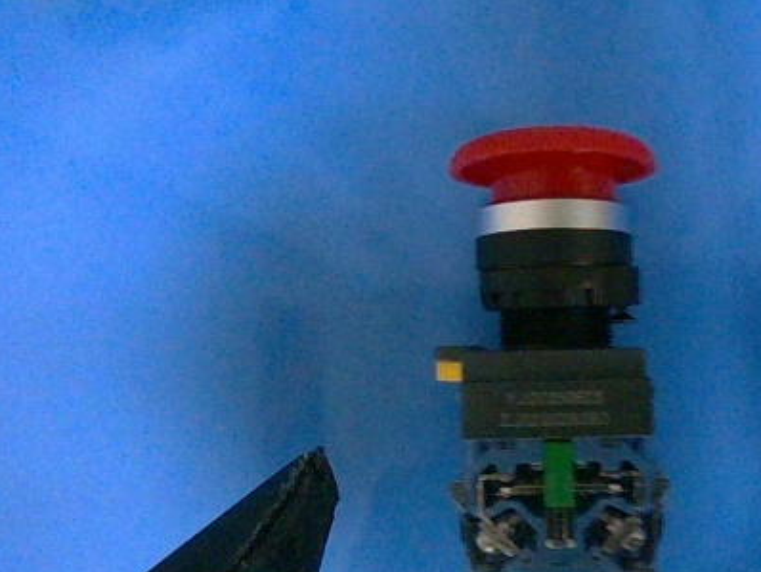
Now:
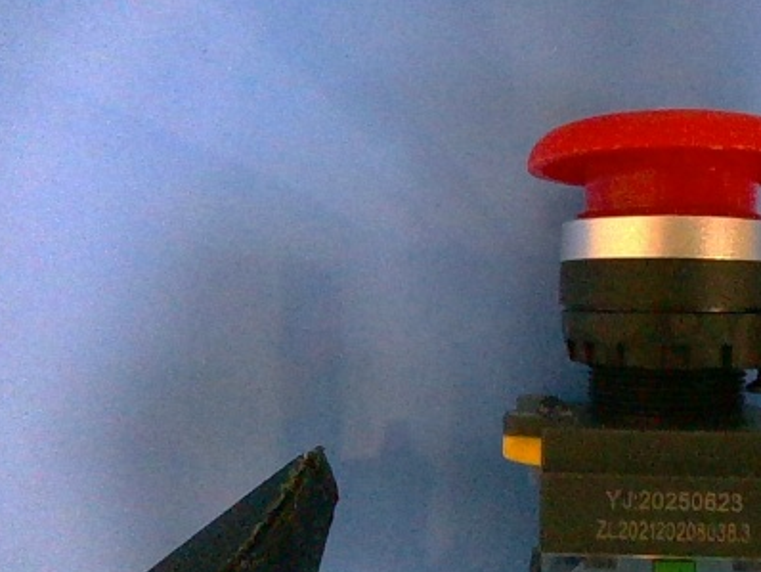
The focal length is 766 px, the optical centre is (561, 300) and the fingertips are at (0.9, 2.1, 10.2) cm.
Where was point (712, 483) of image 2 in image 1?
[581, 384]
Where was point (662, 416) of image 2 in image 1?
[549, 341]
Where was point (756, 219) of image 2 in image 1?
[612, 201]
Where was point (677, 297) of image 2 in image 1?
[554, 256]
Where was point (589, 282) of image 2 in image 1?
[495, 249]
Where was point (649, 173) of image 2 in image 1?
[534, 170]
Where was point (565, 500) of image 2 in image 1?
[478, 401]
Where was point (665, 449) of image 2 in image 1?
[548, 362]
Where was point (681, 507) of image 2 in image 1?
[560, 402]
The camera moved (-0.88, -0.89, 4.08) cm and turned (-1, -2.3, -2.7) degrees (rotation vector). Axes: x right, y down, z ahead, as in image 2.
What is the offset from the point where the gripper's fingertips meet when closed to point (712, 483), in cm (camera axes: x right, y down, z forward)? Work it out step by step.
Same point in image 1: (581, 384)
Lens distortion: small
With the camera's turn undone = (581, 384) rotated by (1, 2.3, 2.7) degrees = (608, 372)
Shift in y = 372 - 483 = -111 px
Pixels from centre = 372 - 300 = 72 px
Depth = (focal length * move down - pixels from centre * move ahead) / shift = (766 * (-0.89) - 72 * 4.08) / (-111) = (-681.74 - 293.76) / (-111) = -975.5 / (-111) = 8.8 cm
Right of the camera = (x - centre x) * depth / focal length = (712 - 561) * 8.8 / 766 = 1.7 cm
Down from the camera = (y - centre y) * depth / focal length = (483 - 300) * 8.8 / 766 = 2.1 cm
Offset = (right, down, depth) - fingertips = (1.7, 2.1, 8.8) - (0.9, 2.1, 10.2) = (0.8, 0.0, -1.4) cm
Between the fingers? yes
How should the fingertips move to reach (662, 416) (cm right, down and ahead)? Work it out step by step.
Same point in image 1: (549, 341)
Lens distortion: small
With the camera's turn undone = (549, 341) rotated by (1, 2.3, 2.7) degrees = (578, 328)
Shift in y = 328 - 416 = -88 px
Pixels from centre = 328 - 300 = 28 px
Depth = (focal length * move down - pixels from centre * move ahead) / shift = (766 * (-0.89) - 28 * 4.08) / (-88) = (-681.74 - 114.24) / (-88) = -795.98 / (-88) = 9.0 cm
Right of the camera = (x - centre x) * depth / focal length = (662 - 561) * 9.0 / 766 = 1.2 cm
Down from the camera = (y - centre y) * depth / focal length = (416 - 300) * 9.0 / 766 = 1.4 cm
Offset = (right, down, depth) - fingertips = (1.2, 1.4, 9.0) - (0.9, 2.1, 10.2) = (0.3, -0.7, -1.2) cm
Between the fingers? maybe
